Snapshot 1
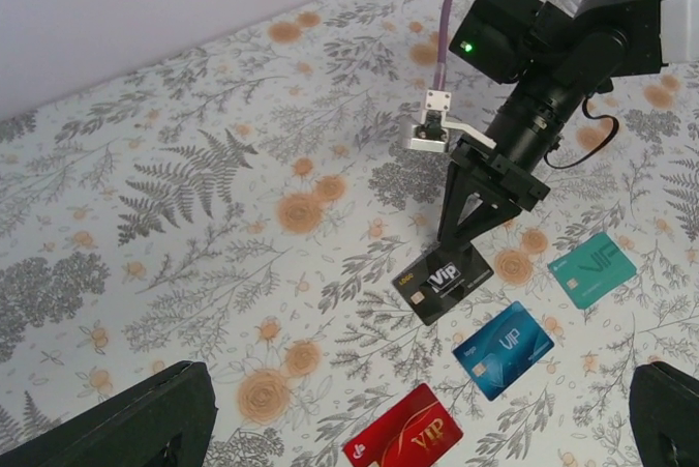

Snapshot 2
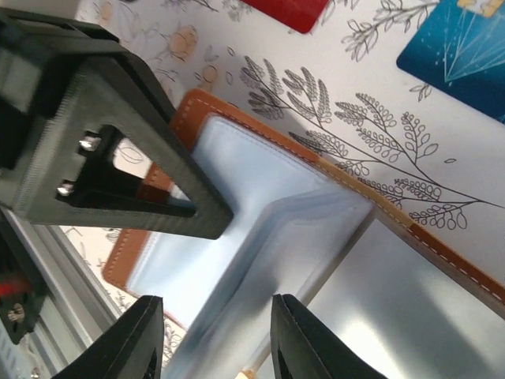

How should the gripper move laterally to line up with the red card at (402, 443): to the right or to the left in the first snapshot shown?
left
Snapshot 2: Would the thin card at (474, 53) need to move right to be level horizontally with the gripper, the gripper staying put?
No
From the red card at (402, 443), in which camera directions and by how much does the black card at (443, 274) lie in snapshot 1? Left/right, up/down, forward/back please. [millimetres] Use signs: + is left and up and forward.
[-39, +128, +76]
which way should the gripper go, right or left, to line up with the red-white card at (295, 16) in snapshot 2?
right
